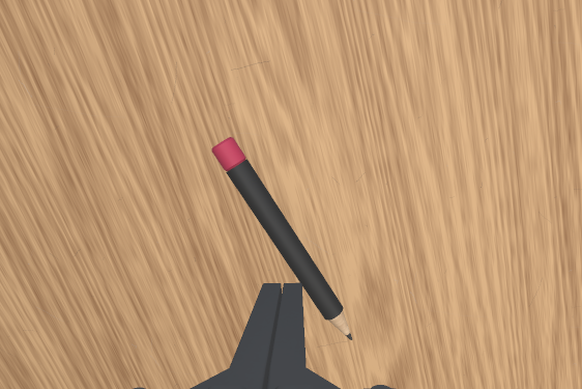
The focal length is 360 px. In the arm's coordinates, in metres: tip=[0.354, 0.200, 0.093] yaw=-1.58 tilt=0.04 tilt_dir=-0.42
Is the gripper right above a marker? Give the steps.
Marker: pixel (280, 231)
Where the gripper would land: (295, 224)
Offset right in the picture ≈ -0.007 m
Offset up in the picture ≈ 0.000 m
Picture right, in the arm's axes = (cos(yaw), sin(yaw)) = (cos(-1.58), sin(-1.58)) = (-0.009, -1.000)
Picture up, in the arm's axes = (-sin(yaw), cos(yaw)) = (1.000, -0.009)
Move = offset right * picture right + offset up * picture up = -0.007 * (-0.009, -1.000) + 0.000 * (1.000, -0.009) = (0.000, 0.007) m
Goal = tip + move = (0.354, 0.200) + (0.000, 0.007) = (0.354, 0.207) m
Distance to move = sqrt(0.000^2 + 0.007^2) = 0.007 m
Lined up (within 0.02 m)? 0.007 < 0.02, so yes
